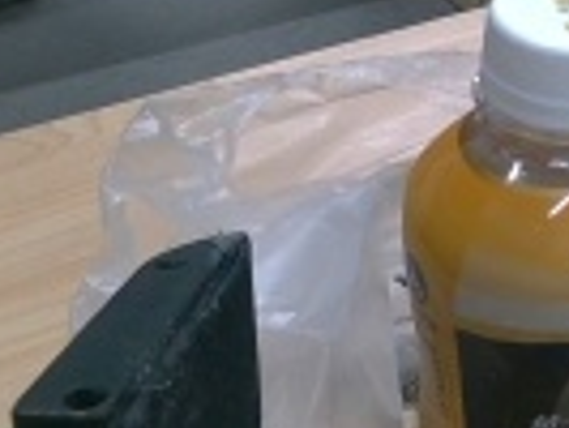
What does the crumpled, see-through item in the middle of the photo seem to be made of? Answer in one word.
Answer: Plastic
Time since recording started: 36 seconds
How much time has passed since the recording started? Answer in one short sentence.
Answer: 36 seconds have passed since the recording started.
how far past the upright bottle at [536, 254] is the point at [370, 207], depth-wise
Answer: 110 millimetres
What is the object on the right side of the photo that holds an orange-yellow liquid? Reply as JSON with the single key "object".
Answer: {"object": "bottle"}
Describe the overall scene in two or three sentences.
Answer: A bottle of orange-yellow drink with a white cap stands at the right on a light wood-grain surface. Behind it and to its left lies a crumpled, see-through plastic bag. A dark gripper part with a hole in it reaches in from the bottom left.
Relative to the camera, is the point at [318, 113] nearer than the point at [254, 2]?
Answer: Yes
